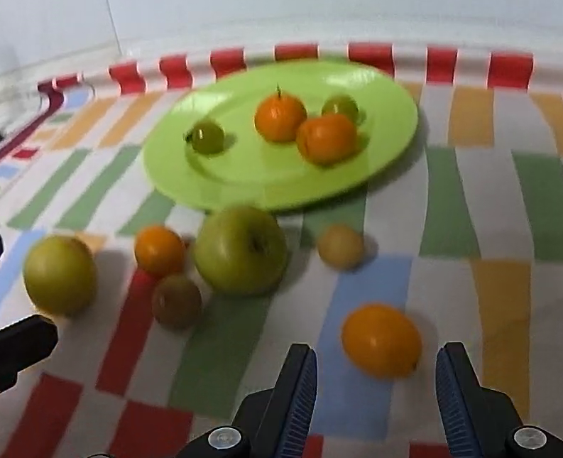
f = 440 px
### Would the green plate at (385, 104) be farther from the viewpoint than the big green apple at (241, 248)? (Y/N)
Y

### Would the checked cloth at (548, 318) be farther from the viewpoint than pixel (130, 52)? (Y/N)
N

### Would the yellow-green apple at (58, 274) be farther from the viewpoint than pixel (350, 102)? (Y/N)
N

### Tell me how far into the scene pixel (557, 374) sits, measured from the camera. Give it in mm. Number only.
167

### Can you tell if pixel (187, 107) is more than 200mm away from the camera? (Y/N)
Y

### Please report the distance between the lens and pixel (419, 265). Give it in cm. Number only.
23.3

